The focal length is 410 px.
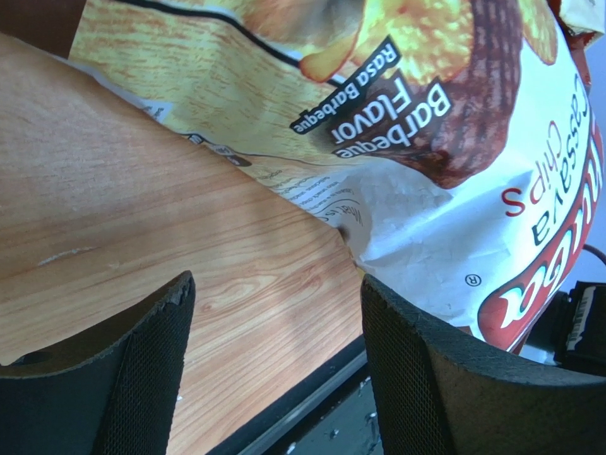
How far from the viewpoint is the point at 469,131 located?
129 millimetres

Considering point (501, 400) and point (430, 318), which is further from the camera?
point (430, 318)

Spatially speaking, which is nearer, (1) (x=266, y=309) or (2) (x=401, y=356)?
(2) (x=401, y=356)

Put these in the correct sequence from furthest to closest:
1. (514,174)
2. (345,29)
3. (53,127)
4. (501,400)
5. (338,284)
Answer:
(338,284) → (514,174) → (53,127) → (345,29) → (501,400)

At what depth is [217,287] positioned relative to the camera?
18.2 centimetres

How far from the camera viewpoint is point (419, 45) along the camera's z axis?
0.357 ft

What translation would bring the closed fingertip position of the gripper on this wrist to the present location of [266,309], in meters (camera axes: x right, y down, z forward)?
(-0.009, 0.021, 0.059)

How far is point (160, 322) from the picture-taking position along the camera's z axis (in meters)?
0.11

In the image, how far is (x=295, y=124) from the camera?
0.402 ft

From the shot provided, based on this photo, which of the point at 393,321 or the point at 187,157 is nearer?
the point at 393,321

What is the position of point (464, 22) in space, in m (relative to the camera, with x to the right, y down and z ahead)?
(0.043, -0.055, 0.112)

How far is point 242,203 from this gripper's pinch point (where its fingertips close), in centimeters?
5.0

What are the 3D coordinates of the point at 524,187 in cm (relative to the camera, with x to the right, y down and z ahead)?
(7.9, -1.4, 15.1)

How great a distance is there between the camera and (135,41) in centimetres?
10.0

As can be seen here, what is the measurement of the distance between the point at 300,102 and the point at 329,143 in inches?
0.73

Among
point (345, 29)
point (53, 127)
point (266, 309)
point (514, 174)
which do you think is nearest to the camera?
point (345, 29)

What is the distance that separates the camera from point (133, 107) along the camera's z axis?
141 millimetres

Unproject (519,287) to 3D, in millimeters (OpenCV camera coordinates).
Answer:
(85, 24, 167)

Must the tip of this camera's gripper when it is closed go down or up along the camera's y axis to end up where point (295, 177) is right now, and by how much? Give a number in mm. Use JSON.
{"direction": "up", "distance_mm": 40}

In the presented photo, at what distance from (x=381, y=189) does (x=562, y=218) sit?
8.1cm

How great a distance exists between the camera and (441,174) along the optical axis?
14.1 centimetres

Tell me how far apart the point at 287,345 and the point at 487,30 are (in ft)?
0.57

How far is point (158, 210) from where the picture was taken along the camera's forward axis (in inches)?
6.08

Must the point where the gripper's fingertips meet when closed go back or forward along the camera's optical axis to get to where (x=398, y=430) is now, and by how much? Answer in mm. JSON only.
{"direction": "back", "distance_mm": 46}

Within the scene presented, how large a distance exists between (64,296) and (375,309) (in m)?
0.10

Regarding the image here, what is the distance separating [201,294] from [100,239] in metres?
0.05

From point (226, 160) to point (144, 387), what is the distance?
104 millimetres
